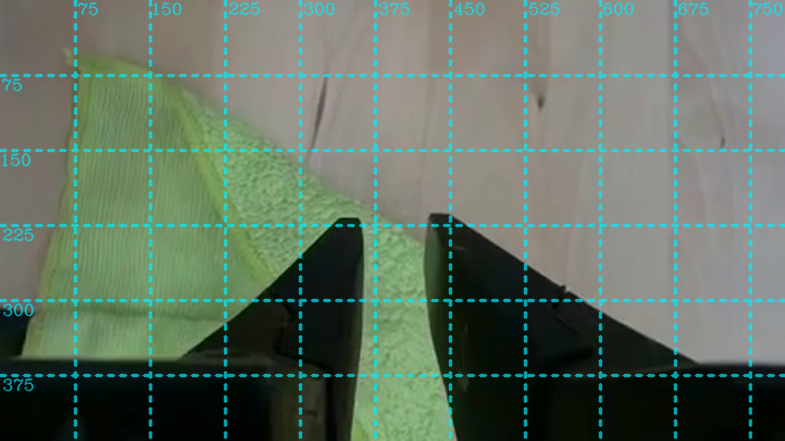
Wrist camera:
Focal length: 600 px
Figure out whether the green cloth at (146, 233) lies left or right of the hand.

Left.

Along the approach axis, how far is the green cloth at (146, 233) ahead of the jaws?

0.115 metres.

